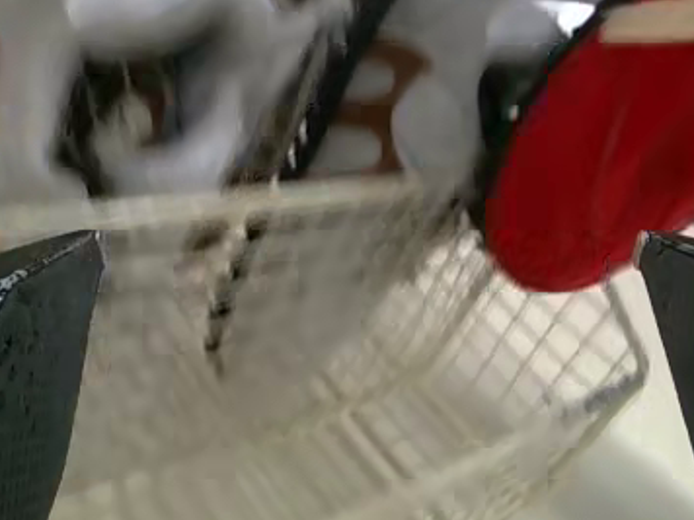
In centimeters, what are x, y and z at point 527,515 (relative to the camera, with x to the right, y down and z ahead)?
(6.4, 9.1, 28.8)

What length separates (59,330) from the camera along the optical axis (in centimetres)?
8.5

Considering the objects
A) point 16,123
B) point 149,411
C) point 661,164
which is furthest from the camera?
point 149,411

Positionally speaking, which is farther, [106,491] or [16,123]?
[106,491]

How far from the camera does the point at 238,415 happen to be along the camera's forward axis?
0.870 ft

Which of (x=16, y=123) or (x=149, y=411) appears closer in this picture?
(x=16, y=123)

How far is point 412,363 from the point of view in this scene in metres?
0.331

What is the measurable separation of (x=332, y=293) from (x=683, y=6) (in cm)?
11.8

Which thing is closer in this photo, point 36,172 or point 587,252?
point 36,172

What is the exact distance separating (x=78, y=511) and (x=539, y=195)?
14.8cm

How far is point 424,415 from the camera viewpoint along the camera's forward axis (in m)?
0.310

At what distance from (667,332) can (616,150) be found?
0.084m

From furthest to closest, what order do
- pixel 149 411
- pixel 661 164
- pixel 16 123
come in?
pixel 149 411 > pixel 661 164 > pixel 16 123

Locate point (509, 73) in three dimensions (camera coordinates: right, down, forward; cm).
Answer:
(4.2, -4.9, 19.9)

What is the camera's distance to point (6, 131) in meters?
0.122

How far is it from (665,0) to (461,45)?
0.050m

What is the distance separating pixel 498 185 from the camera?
0.191 m

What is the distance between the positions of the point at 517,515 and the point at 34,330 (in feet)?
0.792

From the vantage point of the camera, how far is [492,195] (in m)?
0.193

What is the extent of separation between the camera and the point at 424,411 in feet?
1.025

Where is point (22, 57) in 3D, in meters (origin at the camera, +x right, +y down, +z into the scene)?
(-0.053, -0.033, 0.121)

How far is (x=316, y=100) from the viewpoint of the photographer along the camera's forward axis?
0.208 metres

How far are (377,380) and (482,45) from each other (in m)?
0.158
